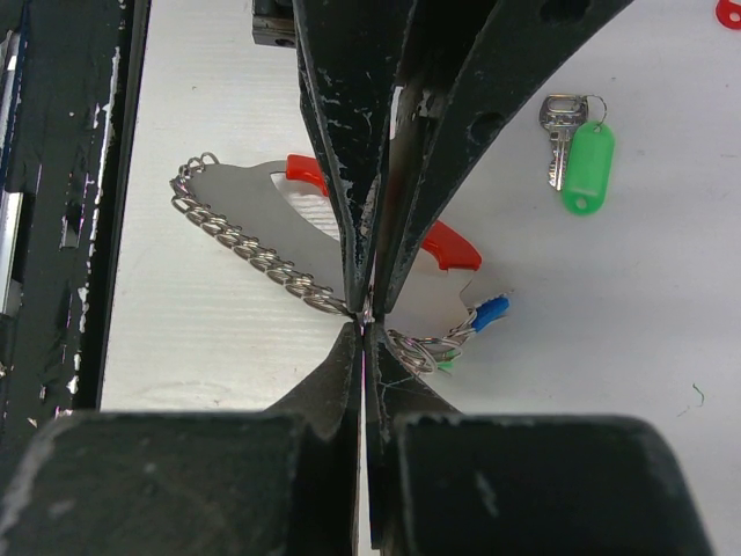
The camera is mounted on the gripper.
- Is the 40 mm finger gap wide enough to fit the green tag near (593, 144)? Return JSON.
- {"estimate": true}
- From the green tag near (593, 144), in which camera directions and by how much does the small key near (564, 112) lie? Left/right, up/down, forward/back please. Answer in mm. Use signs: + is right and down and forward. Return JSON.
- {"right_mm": -11, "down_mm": -19, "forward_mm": 8}
